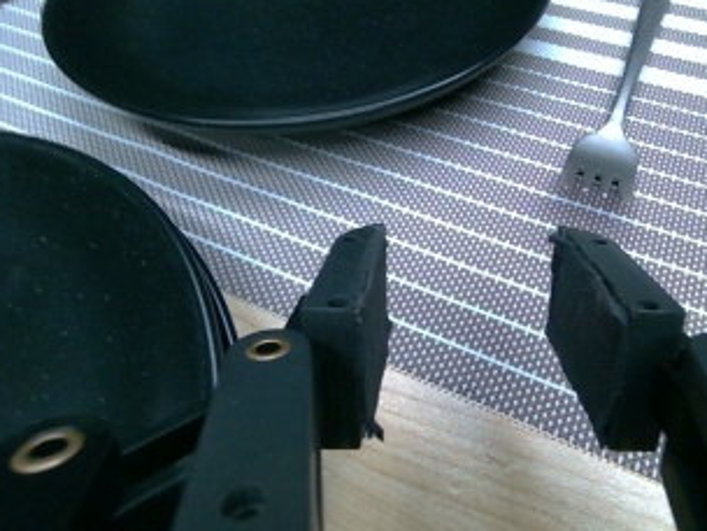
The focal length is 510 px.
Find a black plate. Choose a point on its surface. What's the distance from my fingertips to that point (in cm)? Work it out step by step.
Where the fingertips would meet: at (469, 280), depth ≈ 11.2 cm
Black plate: at (256, 50), depth ≈ 21.2 cm
Forward = object depth - fingertip depth = 21.2 - 11.2 = 10.0 cm
Right of the fingertips ≈ -8.1 cm
Down from the fingertips ≈ -9.1 cm
Total distance = √(forward² + right² + down²) = √(10.0² + (-8.1)² + (-9.1)²) = 15.8 cm
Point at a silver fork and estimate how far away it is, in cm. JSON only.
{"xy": [603, 159], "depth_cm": 17.7}
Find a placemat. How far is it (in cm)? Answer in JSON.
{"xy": [445, 173], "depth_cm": 17.9}
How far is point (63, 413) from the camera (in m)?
0.11
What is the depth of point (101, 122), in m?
0.20
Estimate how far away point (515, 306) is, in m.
0.15
